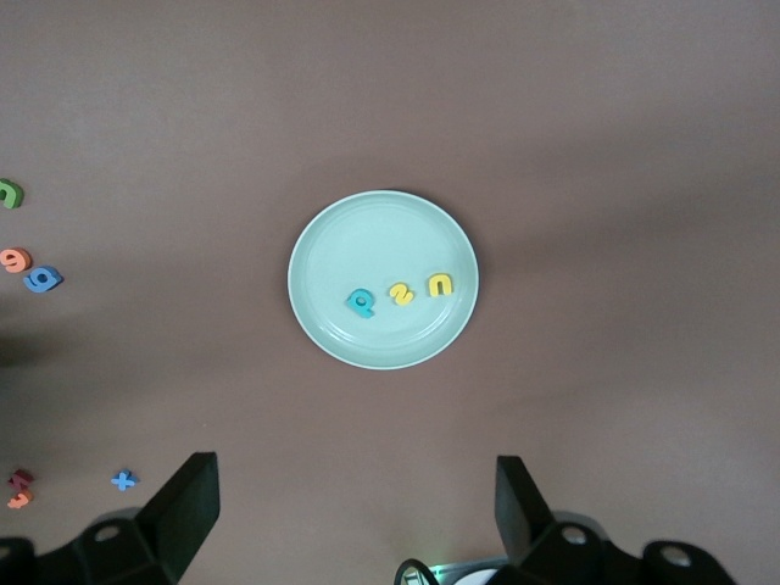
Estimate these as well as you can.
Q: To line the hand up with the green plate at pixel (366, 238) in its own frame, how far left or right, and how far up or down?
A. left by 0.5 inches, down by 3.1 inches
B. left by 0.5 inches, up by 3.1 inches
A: B
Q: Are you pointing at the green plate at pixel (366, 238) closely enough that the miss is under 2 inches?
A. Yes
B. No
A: B
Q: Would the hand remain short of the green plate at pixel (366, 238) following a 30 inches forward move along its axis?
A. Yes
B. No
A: B
